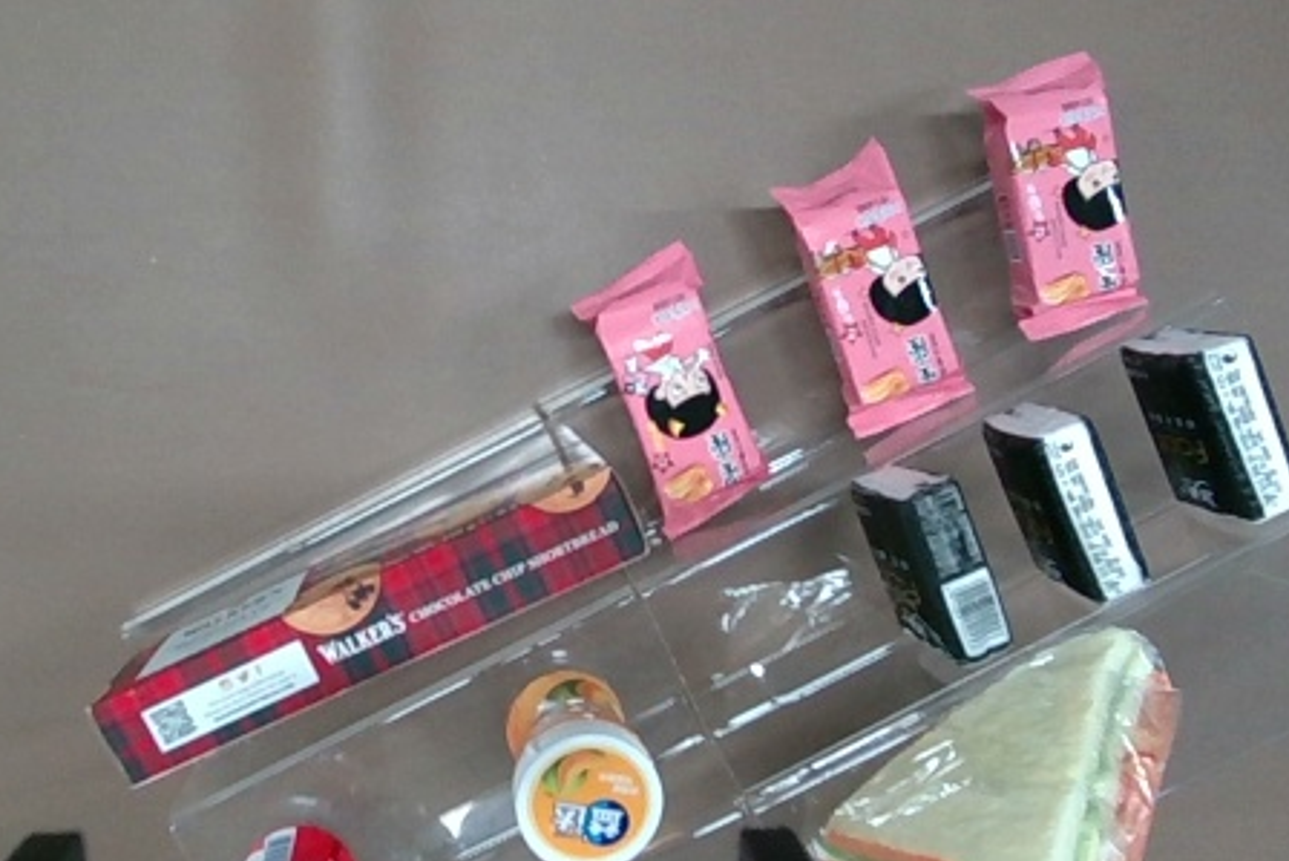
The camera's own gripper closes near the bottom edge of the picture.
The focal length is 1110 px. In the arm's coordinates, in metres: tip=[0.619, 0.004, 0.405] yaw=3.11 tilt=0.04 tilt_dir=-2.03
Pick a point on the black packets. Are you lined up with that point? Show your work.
Black packets: at (1066, 496)
Going straight down, the gripper lands at: (462, 511)
Offset right in the picture: about 0.238 m
Offset up in the picture: about 0.010 m
Picture right, in the arm's axes = (cos(yaw), sin(yaw)) = (cos(3.11), sin(3.11)) = (-1.000, 0.032)
Picture up, in the arm's axes = (-sin(yaw), cos(yaw)) = (-0.032, -1.000)
Move = offset right * picture right + offset up * picture up = 0.238 * (-1.000, 0.032) + 0.010 * (-0.032, -1.000) = (-0.238, -0.002) m
Goal = tip + move = (0.619, 0.004) + (-0.238, -0.002) = (0.381, 0.002) m
Distance to move = sqrt((-0.238)^2 + (-0.002)^2) = 0.238 m
Lined up (within 0.02 m)? 0.238 >= 0.02, so no
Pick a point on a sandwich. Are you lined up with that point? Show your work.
Sandwich: at (1017, 813)
Going straight down, the gripper lands at: (462, 511)
Offset right in the picture: about 0.181 m
Offset up in the picture: about -0.083 m
Picture right, in the arm's axes = (cos(yaw), sin(yaw)) = (cos(3.11), sin(3.11)) = (-1.000, 0.032)
Picture up, in the arm's axes = (-sin(yaw), cos(yaw)) = (-0.032, -1.000)
Move = offset right * picture right + offset up * picture up = 0.181 * (-1.000, 0.032) + (-0.083) * (-0.032, -1.000) = (-0.178, 0.089) m
Goal = tip + move = (0.619, 0.004) + (-0.178, 0.089) = (0.441, 0.093) m
Distance to move = sqrt((-0.178)^2 + 0.089^2) = 0.199 m
Lined up (within 0.02 m)? 0.199 >= 0.02, so no
